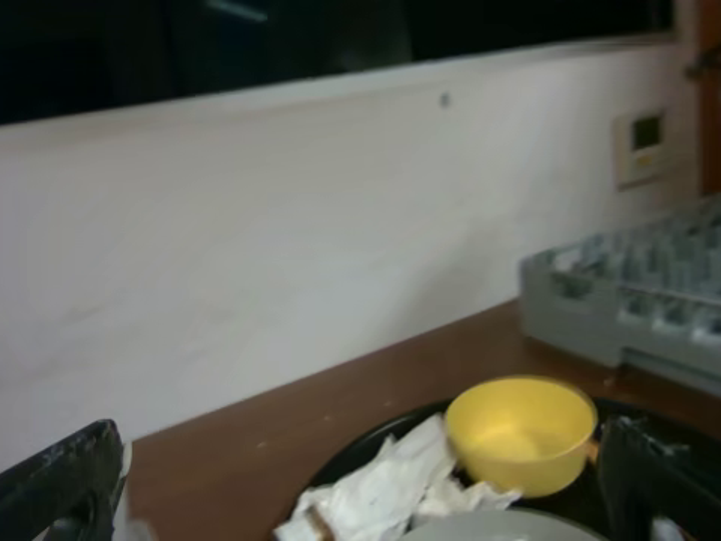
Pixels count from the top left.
From where this photo was taken, how far away is the spot at pixel x=314, y=307? Answer in metres. Number only.
0.669
distance camera the spot at pixel x=191, y=60
Answer in metres. Number only.
0.573
Of the two, the spot at pixel x=428, y=39 and the spot at pixel x=693, y=335, which is closest to the camera?
spot at pixel x=693, y=335
Distance of the spot at pixel x=619, y=475 from the lens? Answer in metres. Number only.
0.087
What distance is the spot at pixel x=135, y=310 from the camera at? Answer in metres. Number only.
0.576
Camera distance of the spot at pixel x=618, y=38? Answer in metres. Number only.
0.822
